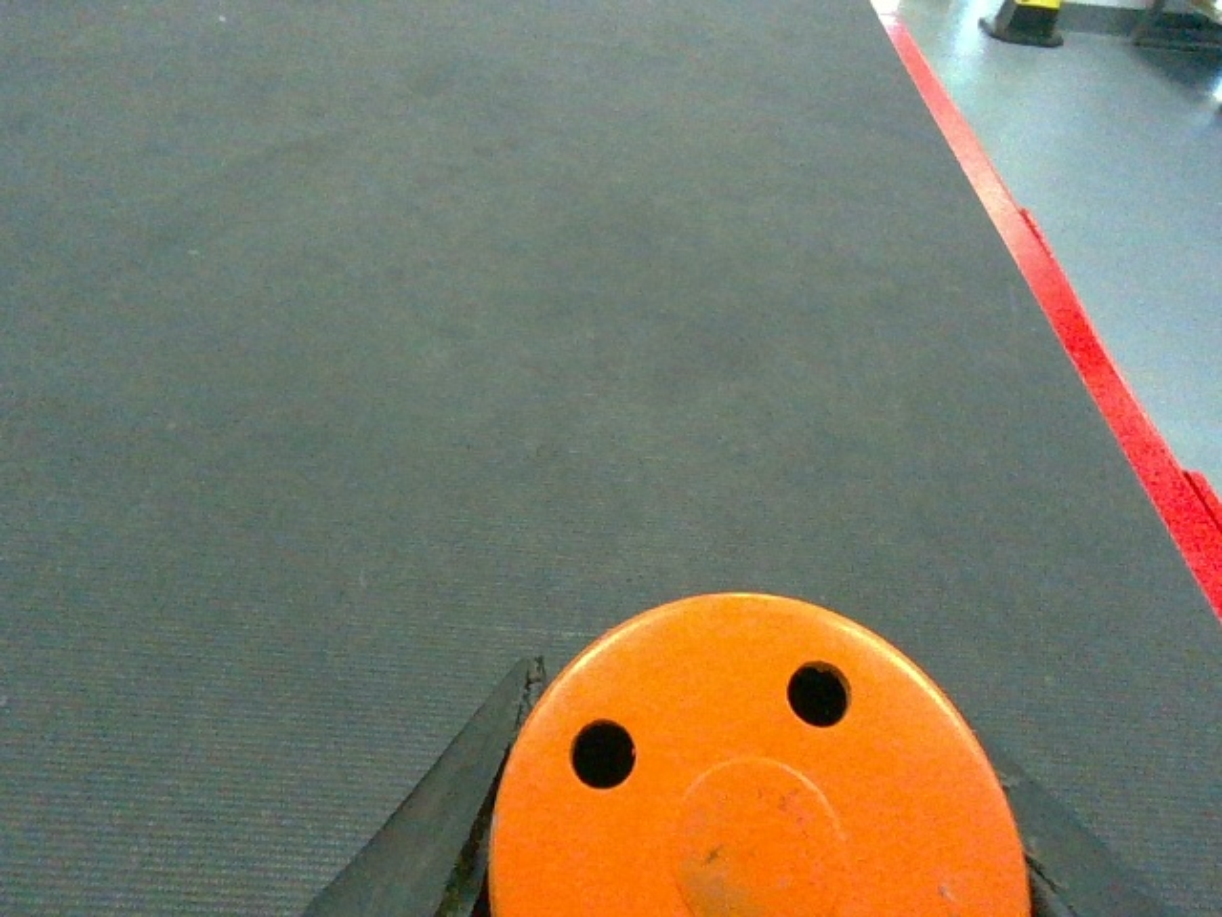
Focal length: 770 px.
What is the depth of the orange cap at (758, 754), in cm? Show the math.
True size: about 4.3 cm
Edge pixels: (510, 754), (984, 754)
Apparent size = 984 - 510 = 474 px
Depth = focal length * true size / apparent size = 770 * 4.3 / 474 = 7.0 cm
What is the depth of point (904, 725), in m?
0.068
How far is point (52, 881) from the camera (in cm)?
21.5
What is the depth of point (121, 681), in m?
0.255
